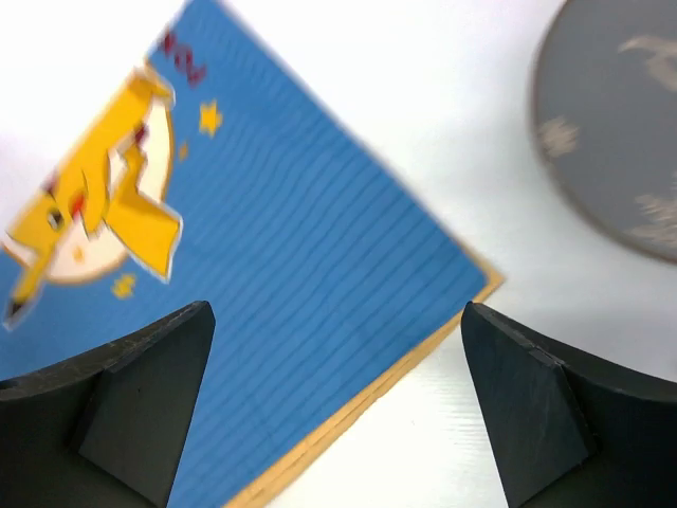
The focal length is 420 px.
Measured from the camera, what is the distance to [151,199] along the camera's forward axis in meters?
0.386

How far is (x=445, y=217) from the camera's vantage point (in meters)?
0.301

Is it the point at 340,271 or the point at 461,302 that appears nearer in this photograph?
the point at 461,302

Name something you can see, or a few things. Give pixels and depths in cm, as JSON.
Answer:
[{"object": "dark grey plate", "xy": [619, 138], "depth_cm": 25.9}]

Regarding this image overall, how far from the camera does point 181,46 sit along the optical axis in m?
0.385

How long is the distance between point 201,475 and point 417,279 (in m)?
0.244

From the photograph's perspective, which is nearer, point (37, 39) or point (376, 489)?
point (376, 489)

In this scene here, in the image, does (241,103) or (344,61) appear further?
(241,103)

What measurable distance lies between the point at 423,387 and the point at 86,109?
16.54 inches

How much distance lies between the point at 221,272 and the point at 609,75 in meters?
0.315

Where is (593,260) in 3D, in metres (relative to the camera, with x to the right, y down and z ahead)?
(0.169, 0.006, 0.269)

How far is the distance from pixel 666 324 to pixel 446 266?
0.136 meters

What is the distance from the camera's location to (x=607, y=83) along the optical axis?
0.262 metres

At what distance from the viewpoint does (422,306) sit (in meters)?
0.295

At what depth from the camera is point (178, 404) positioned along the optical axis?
118 millimetres

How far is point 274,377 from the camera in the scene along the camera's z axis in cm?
33.1

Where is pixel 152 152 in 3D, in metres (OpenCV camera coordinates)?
(-0.171, -0.094, 0.390)

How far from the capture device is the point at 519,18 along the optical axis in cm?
29.3
